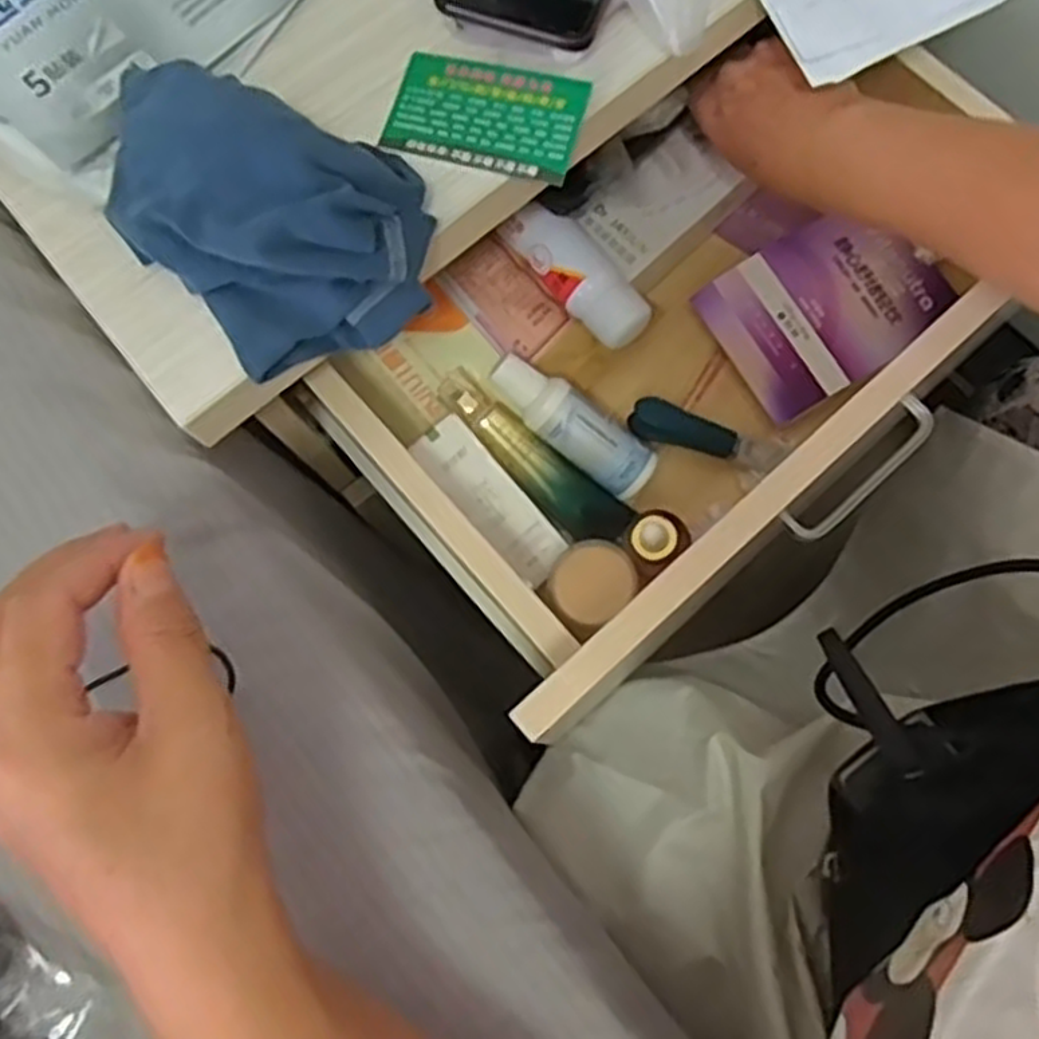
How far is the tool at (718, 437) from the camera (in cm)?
53.1
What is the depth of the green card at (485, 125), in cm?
42.2
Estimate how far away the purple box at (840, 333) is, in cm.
55.6
